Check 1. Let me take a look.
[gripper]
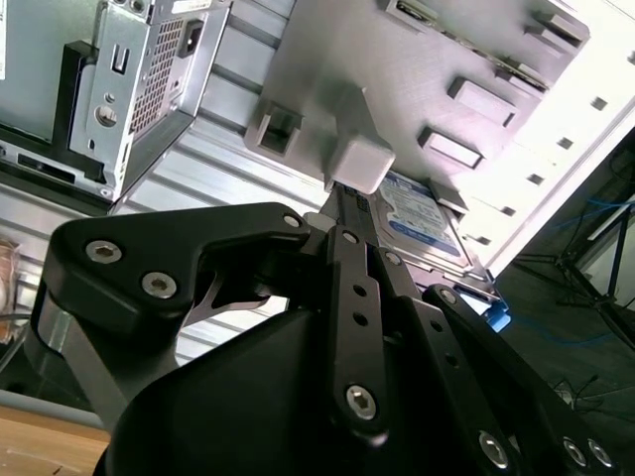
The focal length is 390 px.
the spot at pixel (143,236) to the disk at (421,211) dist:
25cm
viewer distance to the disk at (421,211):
31cm
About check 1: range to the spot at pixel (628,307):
137cm
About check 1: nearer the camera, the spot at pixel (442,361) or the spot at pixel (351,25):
the spot at pixel (442,361)
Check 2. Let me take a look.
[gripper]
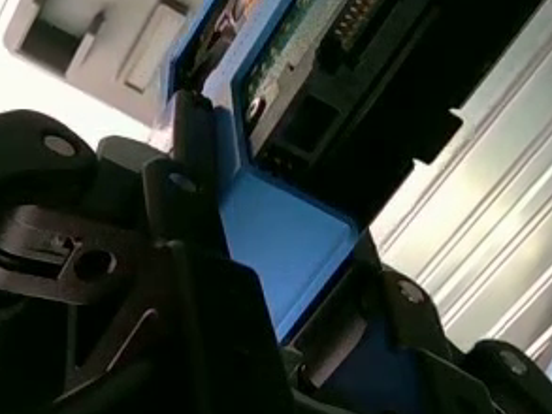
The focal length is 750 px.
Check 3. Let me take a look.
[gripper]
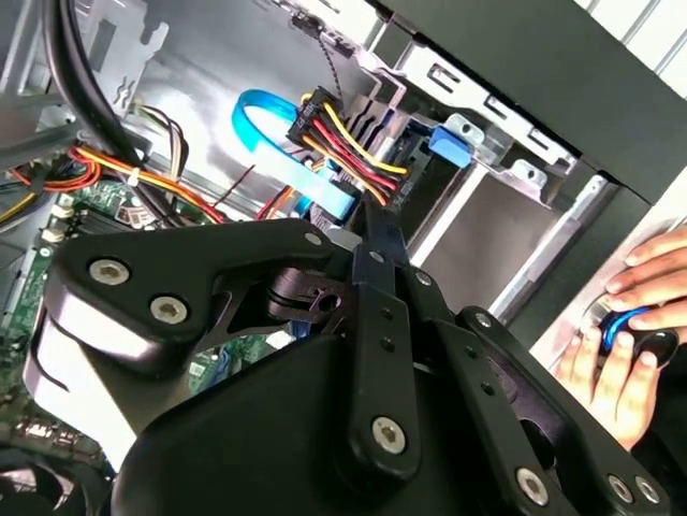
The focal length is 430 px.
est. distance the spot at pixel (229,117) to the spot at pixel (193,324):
26cm
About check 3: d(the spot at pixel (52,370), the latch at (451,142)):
15cm
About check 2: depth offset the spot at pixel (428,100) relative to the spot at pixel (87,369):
3cm
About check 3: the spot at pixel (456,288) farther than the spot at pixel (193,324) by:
20cm
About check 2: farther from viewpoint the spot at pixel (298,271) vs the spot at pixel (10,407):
the spot at pixel (10,407)
